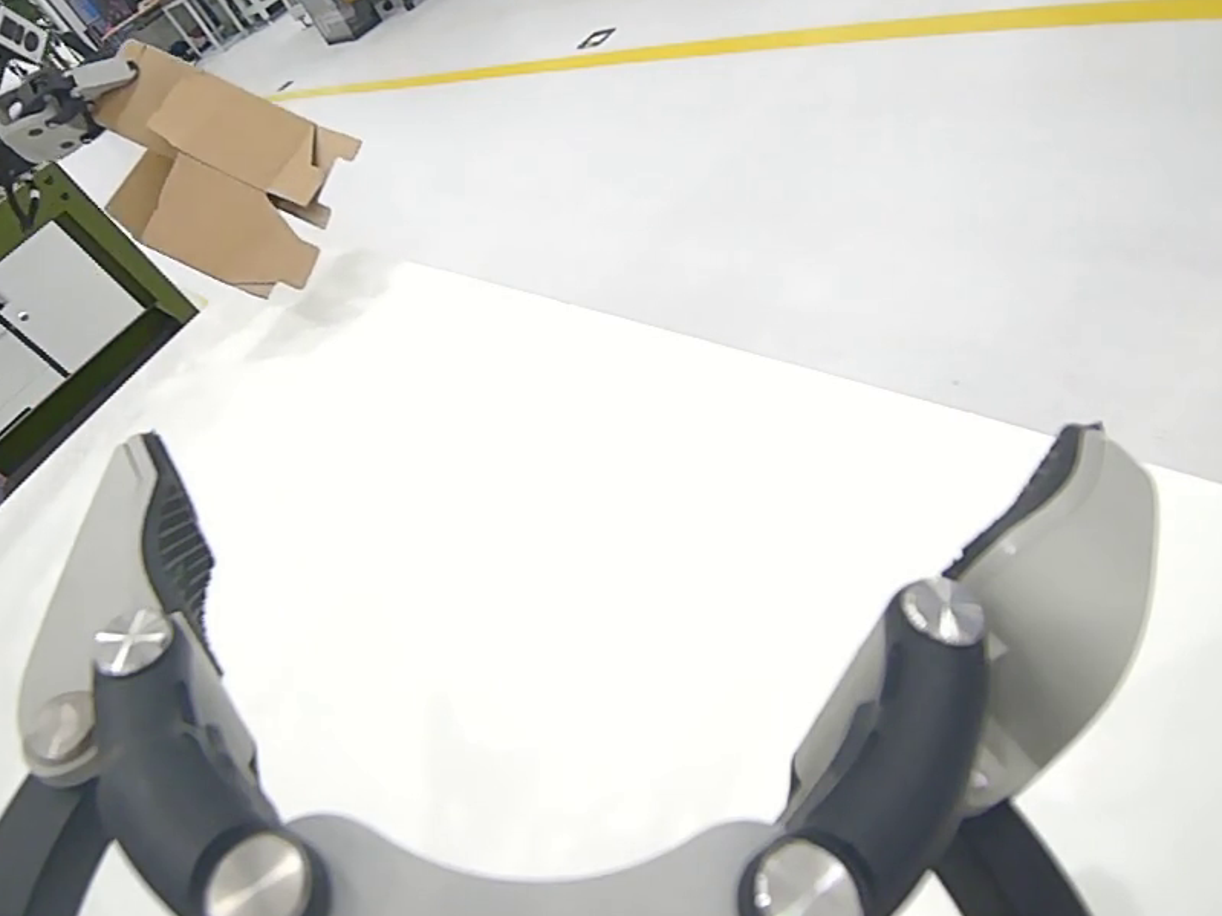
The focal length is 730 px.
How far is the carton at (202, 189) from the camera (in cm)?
62.1
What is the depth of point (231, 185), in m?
0.586
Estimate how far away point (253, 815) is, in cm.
6.4
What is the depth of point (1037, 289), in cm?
110.3
